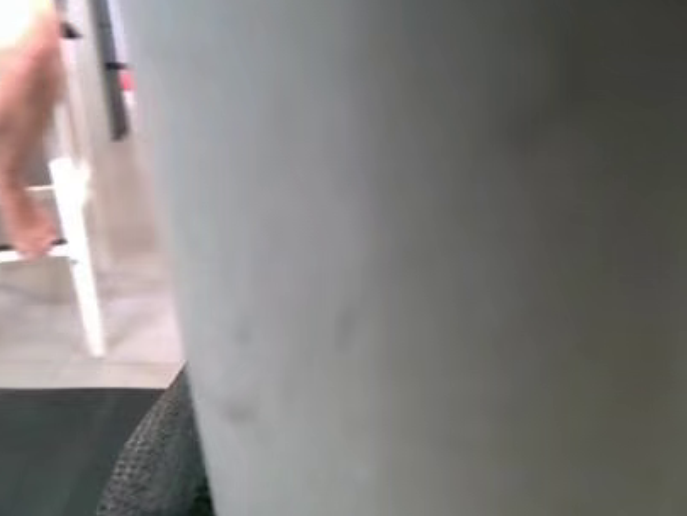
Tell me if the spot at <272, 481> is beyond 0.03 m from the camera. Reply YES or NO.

YES

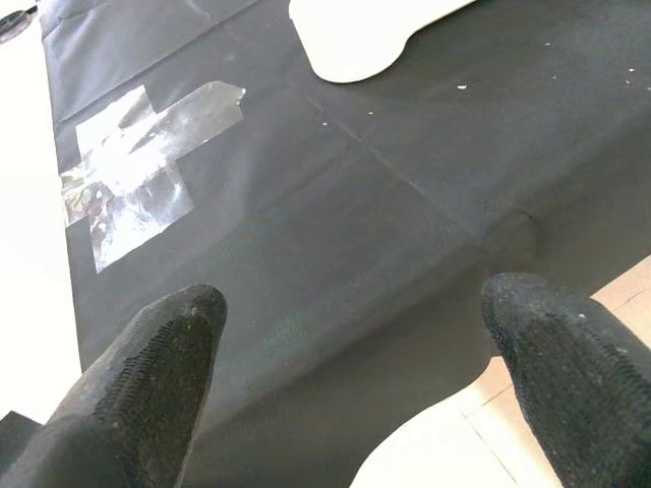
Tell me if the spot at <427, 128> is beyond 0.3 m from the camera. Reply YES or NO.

NO

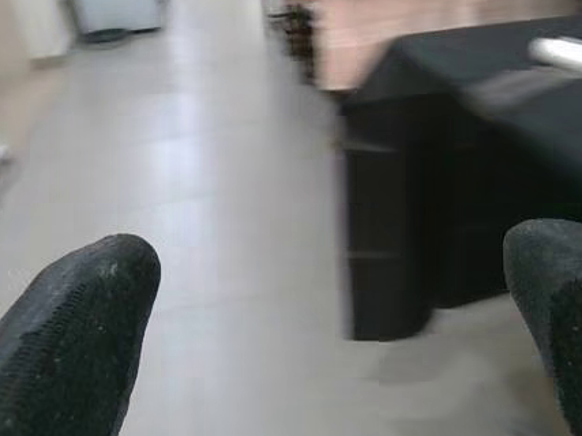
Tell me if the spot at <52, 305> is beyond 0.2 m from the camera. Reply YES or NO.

NO

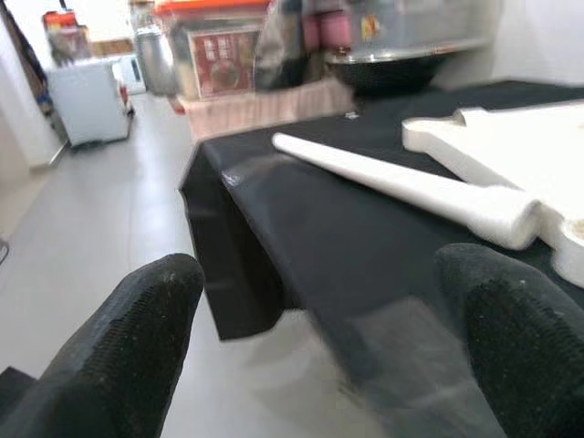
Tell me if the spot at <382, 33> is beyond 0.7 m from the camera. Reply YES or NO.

YES

